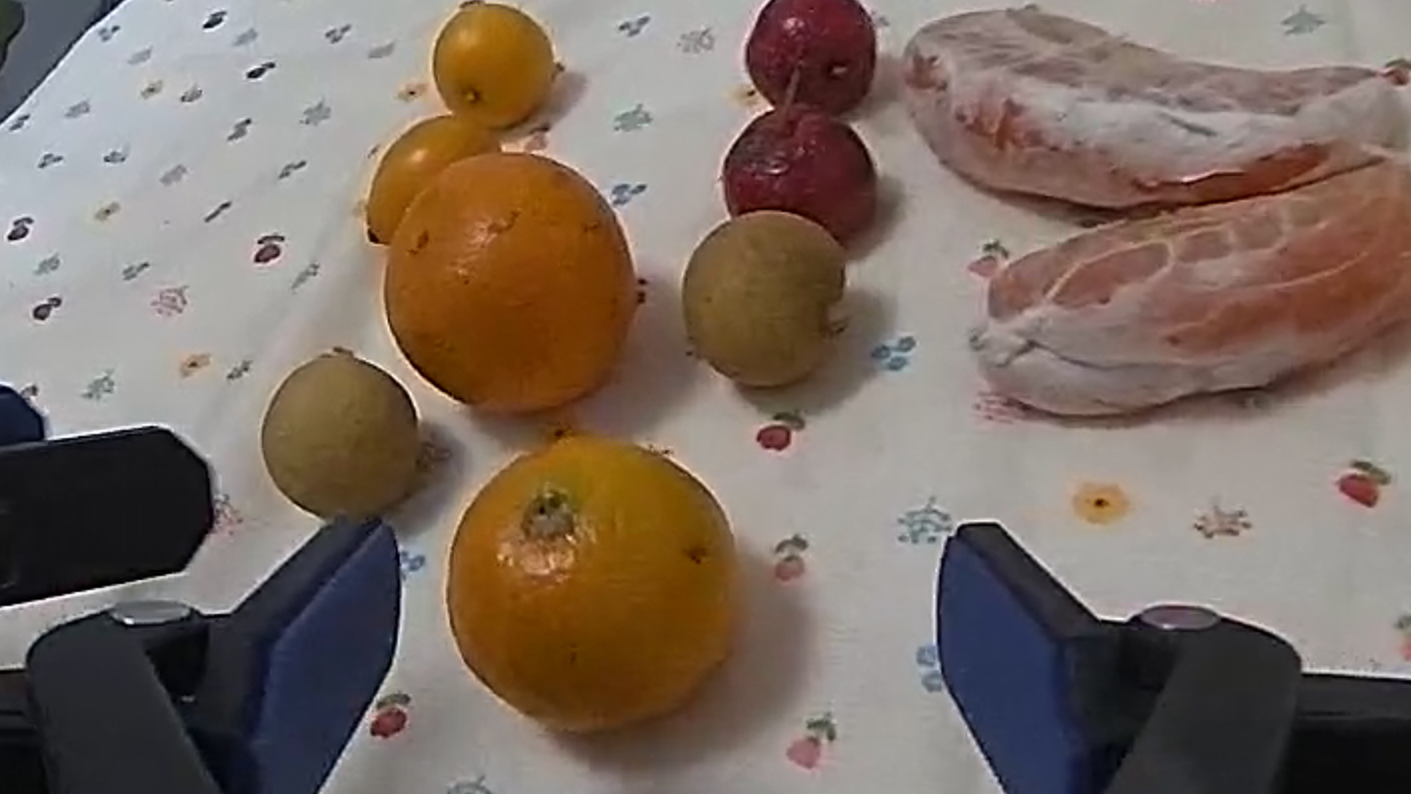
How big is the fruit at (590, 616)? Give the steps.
Physical span ≈ 3.8 cm
Opposite edges: (590, 437), (590, 731)
Span in pixels = 731 − 437 = 294 px
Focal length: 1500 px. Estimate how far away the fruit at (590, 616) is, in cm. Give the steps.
Distance from the camera = focal length × physical span / span in pixels = 1500 × 3.8 / 294 = 19.4 cm
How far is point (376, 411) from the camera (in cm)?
23.2
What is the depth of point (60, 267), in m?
0.330
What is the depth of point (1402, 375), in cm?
19.4
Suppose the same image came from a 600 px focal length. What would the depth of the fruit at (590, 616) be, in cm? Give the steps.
Distance from the camera = focal length × physical span / span in pixels = 600 × 3.8 / 294 = 7.8 cm
